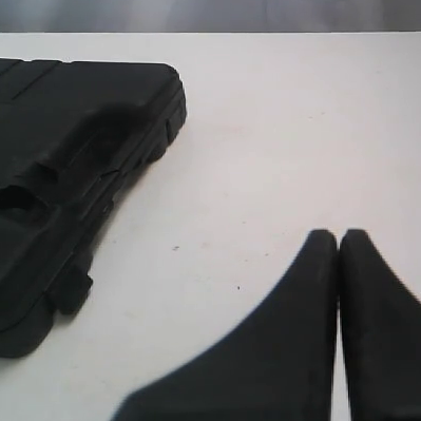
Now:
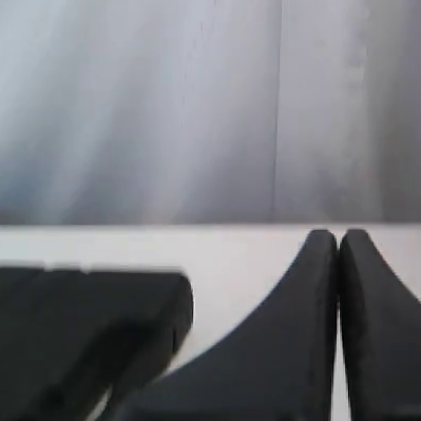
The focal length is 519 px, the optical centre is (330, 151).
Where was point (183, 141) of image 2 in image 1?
out of view
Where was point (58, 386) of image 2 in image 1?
[49, 164]
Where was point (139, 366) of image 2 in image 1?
[133, 150]
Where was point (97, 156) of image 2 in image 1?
out of view
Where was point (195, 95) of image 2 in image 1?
out of view
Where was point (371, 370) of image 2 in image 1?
on the gripper
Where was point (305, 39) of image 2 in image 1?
out of view
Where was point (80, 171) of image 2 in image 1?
out of view
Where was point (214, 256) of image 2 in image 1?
[205, 58]
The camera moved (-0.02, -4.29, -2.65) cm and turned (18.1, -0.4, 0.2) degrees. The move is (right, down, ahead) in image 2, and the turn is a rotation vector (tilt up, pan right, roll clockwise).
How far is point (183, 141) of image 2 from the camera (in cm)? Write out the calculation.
In image 1: out of view, so can't triangulate
Depth ≈ 87.0 cm
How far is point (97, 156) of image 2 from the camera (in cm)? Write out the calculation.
In image 1: out of view, so can't triangulate
Depth ≈ 87.9 cm
